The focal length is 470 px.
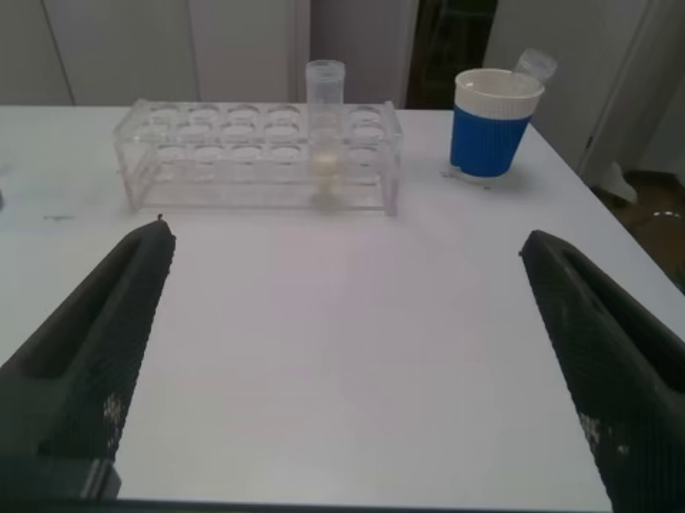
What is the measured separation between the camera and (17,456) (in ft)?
0.195

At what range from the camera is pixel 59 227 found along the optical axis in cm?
38.1

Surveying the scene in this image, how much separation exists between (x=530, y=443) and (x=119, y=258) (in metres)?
0.238

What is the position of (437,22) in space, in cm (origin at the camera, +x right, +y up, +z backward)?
(53.6, 133.5, -267.8)

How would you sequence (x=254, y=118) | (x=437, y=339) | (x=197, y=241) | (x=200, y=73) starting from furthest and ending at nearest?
(x=200, y=73) → (x=254, y=118) → (x=197, y=241) → (x=437, y=339)

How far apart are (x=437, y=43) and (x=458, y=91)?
263.4 centimetres

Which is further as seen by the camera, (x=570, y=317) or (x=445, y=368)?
(x=445, y=368)

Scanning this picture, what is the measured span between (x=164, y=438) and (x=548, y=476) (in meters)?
0.202

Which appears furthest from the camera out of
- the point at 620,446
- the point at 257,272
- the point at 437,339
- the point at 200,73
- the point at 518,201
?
the point at 200,73

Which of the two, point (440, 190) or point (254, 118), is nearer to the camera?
point (254, 118)

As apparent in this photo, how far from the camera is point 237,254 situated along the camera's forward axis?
36.4 centimetres

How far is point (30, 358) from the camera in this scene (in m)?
0.074

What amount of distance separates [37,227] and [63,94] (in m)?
1.206

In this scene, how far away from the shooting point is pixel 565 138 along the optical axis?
1599mm

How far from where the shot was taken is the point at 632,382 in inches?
3.29

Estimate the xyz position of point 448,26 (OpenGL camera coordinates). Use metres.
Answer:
(0.599, 1.308, -2.676)

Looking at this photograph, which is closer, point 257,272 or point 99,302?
point 99,302

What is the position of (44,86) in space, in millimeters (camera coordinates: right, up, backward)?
(-869, 499, -1288)

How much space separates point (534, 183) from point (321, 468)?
1.178ft

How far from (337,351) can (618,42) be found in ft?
5.008

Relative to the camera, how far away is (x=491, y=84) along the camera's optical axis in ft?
1.489

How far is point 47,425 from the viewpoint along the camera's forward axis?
0.064 metres

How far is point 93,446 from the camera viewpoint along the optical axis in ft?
0.249
